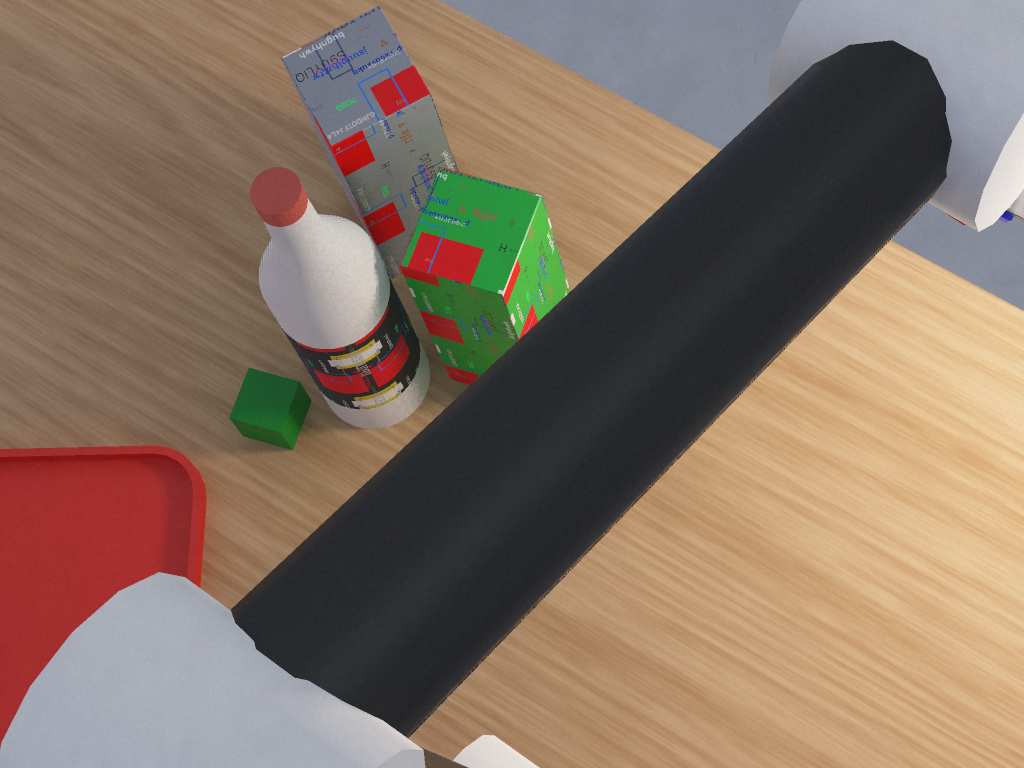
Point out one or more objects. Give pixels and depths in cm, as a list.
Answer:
- box [481, 269]: 138.8 cm
- bottle [338, 307]: 139.2 cm

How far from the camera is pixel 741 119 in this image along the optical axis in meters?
2.291

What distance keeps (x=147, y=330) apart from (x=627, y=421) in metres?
0.839

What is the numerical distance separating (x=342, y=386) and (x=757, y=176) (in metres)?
0.631

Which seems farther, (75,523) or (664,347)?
(75,523)

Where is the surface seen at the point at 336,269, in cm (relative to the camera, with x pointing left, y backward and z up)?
(10.5, -137.6, 6.9)

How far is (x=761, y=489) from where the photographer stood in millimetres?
1520

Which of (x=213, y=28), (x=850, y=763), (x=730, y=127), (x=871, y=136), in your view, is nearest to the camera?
(x=871, y=136)

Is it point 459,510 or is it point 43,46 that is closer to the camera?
point 459,510

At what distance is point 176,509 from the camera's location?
1569 mm

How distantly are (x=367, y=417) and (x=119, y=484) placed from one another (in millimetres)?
182

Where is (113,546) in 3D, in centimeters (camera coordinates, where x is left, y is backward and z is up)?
(27.2, -156.5, -11.1)

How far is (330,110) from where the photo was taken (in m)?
1.428

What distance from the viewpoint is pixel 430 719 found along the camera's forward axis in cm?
149.6

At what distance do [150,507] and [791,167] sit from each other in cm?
77.1

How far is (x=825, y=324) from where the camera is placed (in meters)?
1.555

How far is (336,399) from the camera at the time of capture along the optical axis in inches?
60.19

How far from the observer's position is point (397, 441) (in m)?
1.567
